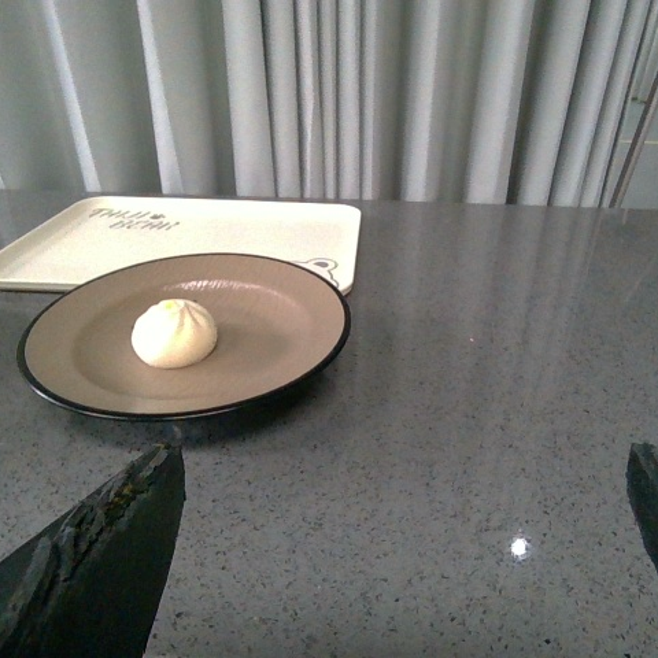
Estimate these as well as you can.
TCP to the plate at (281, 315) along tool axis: 30.8 cm
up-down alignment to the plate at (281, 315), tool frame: down by 13.4 cm
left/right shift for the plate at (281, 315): left by 6.3 cm
